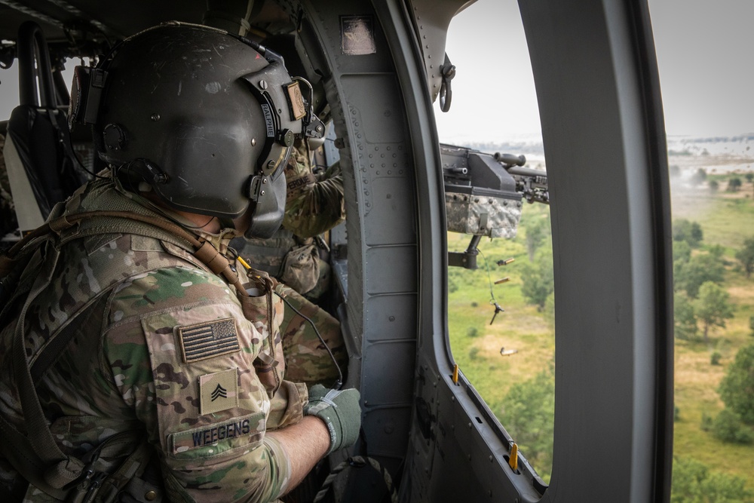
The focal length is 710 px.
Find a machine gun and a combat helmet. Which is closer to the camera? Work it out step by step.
Machine gun: pixel (486, 195), depth ≈ 148.3 cm
Combat helmet: pixel (196, 119), depth ≈ 88.6 cm
Compare the depths: 88.6 < 148.3
Closer: combat helmet
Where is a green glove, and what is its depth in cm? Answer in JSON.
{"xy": [336, 414], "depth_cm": 104.8}
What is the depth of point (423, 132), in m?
1.325
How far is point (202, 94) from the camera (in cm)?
88.8
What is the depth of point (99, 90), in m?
0.924
